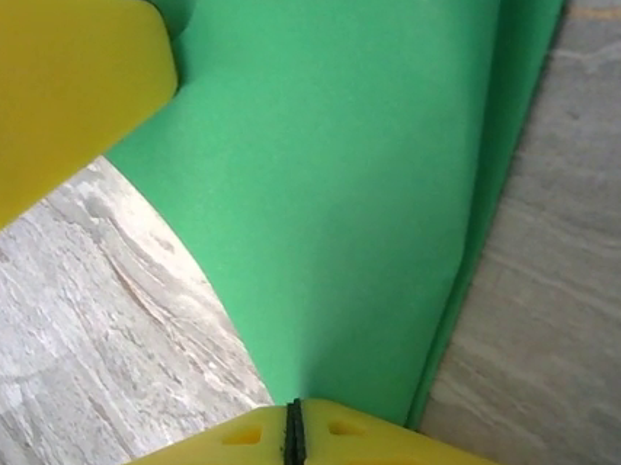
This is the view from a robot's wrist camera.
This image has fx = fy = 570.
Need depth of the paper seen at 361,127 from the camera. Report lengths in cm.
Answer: I'd say 7.3 centimetres.
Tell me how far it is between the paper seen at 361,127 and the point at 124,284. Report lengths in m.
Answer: About 0.087 metres, straight-line.
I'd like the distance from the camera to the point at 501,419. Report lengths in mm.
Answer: It's 76 millimetres away.
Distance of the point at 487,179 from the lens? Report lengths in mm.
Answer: It's 66 millimetres away.
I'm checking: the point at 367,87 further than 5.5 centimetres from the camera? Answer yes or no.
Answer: yes
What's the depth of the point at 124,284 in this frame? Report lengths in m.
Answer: Around 0.138 metres.
